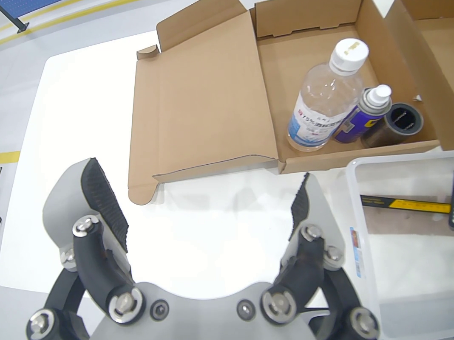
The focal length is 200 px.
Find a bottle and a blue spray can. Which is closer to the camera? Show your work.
Bottle: pixel (333, 86), depth ≈ 21.2 cm
Blue spray can: pixel (374, 103), depth ≈ 24.5 cm
Depths: 21.2 < 24.5
Closer: bottle
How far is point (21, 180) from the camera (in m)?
0.449
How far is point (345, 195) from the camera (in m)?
0.315
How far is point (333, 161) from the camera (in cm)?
28.7
